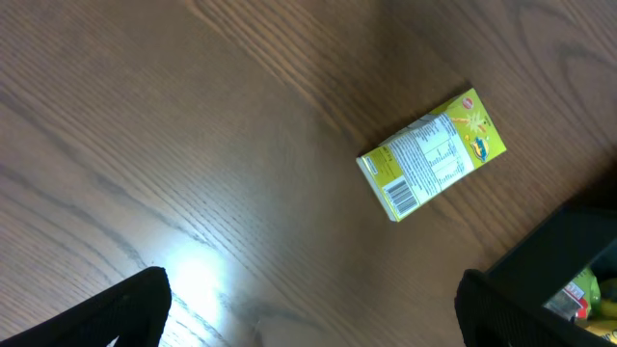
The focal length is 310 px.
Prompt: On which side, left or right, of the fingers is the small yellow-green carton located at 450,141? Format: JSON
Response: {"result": "right"}

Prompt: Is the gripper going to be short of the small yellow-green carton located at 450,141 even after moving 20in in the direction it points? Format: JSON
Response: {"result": false}

